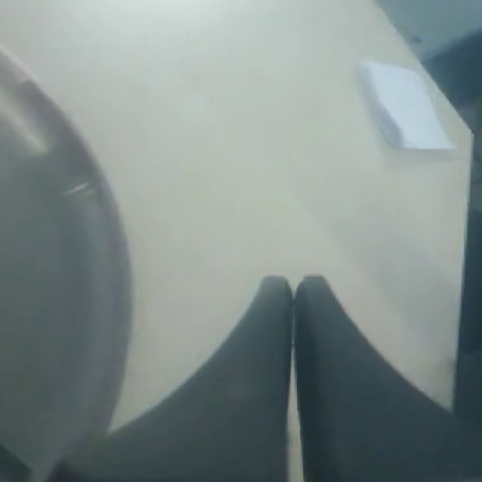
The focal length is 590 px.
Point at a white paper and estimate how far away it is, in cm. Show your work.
Pixel: (405, 105)
Opposite edges: (380, 63), (422, 150)
Apparent span = sqrt((422 - 380)^2 + (150 - 63)^2) = 97 px
Real span: about 10.3 cm
Depth = focal length * real span / apparent span = 590 * 10.3 / 97 = 62.6 cm
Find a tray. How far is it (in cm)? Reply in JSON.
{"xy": [50, 272], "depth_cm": 27.8}
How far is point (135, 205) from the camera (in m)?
0.332
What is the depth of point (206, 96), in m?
0.415
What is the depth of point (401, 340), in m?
0.461
